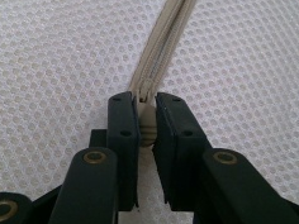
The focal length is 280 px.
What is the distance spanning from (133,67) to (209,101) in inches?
1.45

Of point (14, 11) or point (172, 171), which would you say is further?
point (14, 11)

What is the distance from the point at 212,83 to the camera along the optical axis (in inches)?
4.95

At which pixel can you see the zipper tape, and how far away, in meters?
(174, 34), 0.128 meters

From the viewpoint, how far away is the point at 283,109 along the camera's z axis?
0.428 feet

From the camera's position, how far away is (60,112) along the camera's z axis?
0.111m

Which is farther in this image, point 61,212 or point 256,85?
point 256,85

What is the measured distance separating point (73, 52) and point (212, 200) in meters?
0.085

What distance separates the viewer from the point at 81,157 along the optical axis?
6.8 cm

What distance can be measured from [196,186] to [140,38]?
73 mm

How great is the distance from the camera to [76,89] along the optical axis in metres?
0.115

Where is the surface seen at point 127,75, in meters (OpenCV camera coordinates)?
(-0.009, -0.015, 0.113)

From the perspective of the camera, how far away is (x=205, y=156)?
0.072 m

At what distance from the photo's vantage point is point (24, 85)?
0.363 feet

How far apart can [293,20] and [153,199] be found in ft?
0.363

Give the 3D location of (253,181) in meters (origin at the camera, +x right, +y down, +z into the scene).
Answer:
(0.023, 0.016, 0.064)

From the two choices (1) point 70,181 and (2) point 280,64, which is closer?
(1) point 70,181

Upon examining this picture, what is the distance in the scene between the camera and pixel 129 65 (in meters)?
0.116
